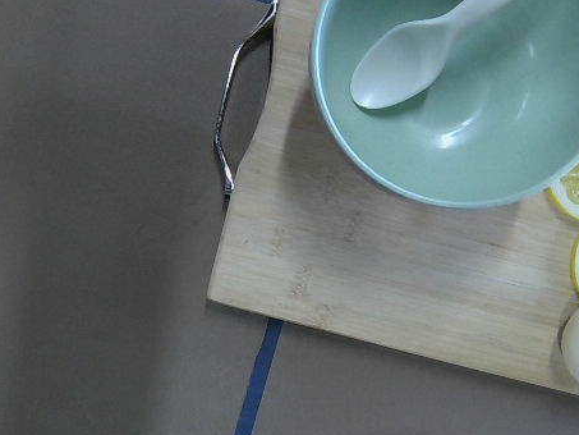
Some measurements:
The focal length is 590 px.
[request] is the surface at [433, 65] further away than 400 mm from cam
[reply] no
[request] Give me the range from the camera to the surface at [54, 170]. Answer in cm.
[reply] roughly 34.0 cm
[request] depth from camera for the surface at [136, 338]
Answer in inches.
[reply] roughly 13.6 in
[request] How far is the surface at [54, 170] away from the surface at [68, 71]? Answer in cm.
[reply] roughly 5.8 cm
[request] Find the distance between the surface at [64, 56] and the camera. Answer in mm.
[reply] roughly 340 mm
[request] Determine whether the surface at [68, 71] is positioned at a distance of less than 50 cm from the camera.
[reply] yes
